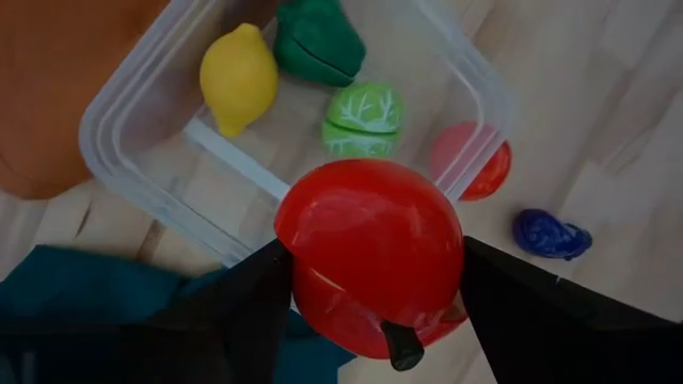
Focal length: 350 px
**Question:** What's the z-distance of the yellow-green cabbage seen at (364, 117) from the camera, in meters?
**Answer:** Maybe 0.199 m.

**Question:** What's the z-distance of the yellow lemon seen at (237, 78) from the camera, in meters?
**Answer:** Maybe 0.185 m.

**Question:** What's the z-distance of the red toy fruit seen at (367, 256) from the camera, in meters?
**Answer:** Maybe 0.083 m.

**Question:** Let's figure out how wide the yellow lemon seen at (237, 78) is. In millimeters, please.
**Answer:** It measures about 44 mm.

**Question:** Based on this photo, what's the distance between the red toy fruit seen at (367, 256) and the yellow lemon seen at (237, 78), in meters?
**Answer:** Roughly 0.143 m in a straight line.

